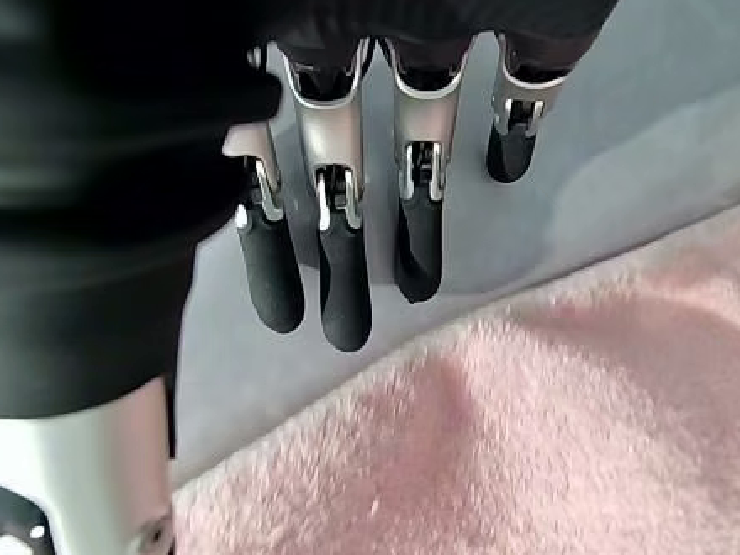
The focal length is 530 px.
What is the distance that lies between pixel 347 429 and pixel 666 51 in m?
0.190

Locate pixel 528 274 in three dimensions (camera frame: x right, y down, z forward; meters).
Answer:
(0.058, -0.001, 0.194)

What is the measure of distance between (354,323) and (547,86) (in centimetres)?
8.1

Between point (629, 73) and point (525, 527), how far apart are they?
16.9cm

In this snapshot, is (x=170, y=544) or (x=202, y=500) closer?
(x=170, y=544)

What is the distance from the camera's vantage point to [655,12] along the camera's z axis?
20.9 centimetres

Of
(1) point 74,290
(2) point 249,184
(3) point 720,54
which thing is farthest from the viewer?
(3) point 720,54

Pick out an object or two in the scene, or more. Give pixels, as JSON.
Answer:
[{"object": "towel", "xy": [569, 510]}]

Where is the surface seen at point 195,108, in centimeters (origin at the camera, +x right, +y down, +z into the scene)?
(-1.8, -1.7, 5.6)

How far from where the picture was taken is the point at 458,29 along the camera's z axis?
90 millimetres

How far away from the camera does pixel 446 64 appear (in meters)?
0.126

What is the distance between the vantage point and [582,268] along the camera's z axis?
0.200 m

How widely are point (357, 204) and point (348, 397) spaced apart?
59 millimetres

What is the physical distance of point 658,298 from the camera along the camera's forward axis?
0.189 meters

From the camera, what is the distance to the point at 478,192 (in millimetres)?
186

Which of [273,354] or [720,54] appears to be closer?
[273,354]

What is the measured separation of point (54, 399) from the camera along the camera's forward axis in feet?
0.203

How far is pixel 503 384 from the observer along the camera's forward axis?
17.0 cm
